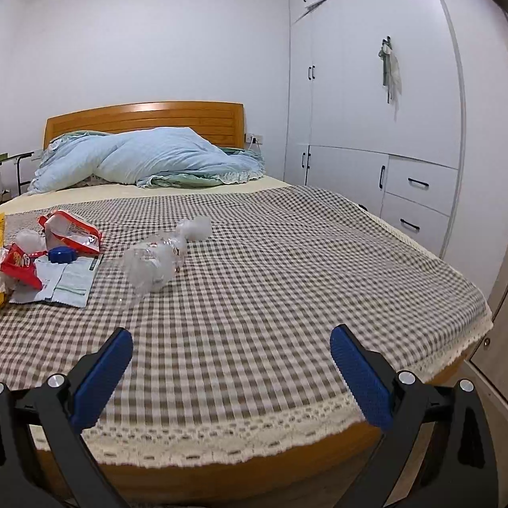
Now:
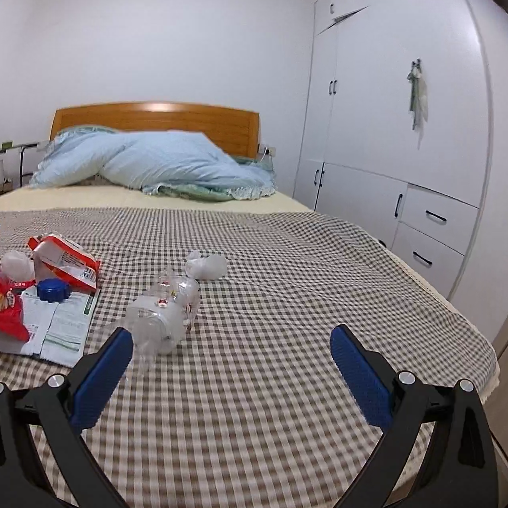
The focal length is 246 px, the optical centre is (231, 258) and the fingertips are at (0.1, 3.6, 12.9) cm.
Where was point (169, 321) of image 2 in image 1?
[160, 264]
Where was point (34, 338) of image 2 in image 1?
[47, 287]
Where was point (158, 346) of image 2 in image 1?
[151, 287]
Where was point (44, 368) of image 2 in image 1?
[54, 309]
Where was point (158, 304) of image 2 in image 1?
[150, 245]
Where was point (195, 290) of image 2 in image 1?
[184, 247]
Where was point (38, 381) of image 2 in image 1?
[49, 317]
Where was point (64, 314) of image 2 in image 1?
[72, 270]
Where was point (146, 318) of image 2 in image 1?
[141, 260]
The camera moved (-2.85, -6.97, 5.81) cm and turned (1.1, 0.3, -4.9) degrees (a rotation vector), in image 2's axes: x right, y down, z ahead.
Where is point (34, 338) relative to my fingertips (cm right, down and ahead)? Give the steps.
In image 1: (47, 287)
Lens distortion: too large to triangulate
Depth by eye ≈ 20.7 cm
Right of the camera ≈ -23.0 cm
Down from the camera ≈ 9.4 cm
From the fingertips = (right, down, depth) − fingertips = (-23.0, 9.4, 20.7) − (0.1, 3.6, 12.9) = (-23.1, 5.8, 7.8) cm
Is that point where the fingertips would close? no
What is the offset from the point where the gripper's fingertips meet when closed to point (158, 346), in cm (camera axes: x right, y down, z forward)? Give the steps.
In image 1: (151, 287)
Lens distortion: too large to triangulate
Depth by eye ≈ 25.7 cm
Right of the camera ≈ -8.4 cm
Down from the camera ≈ 10.0 cm
From the fingertips = (right, down, depth) − fingertips = (-8.4, 10.0, 25.7) − (0.1, 3.6, 12.9) = (-8.5, 6.4, 12.8) cm
Is that point where the fingertips would close? no
